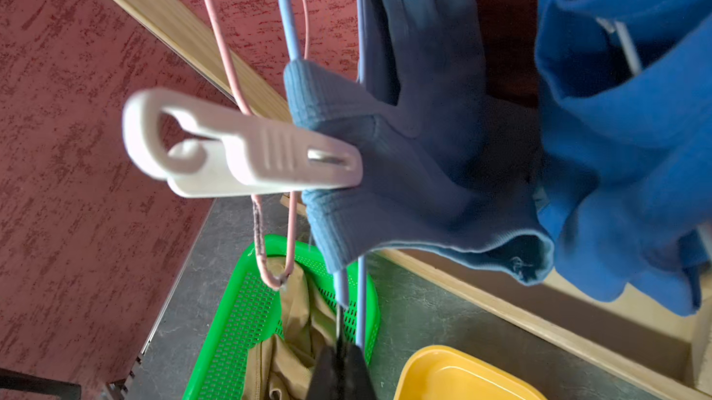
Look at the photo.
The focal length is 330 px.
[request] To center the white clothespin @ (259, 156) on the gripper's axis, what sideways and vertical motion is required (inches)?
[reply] left 0.8, up 2.3
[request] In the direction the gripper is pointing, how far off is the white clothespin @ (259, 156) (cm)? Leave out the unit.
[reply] 1.1
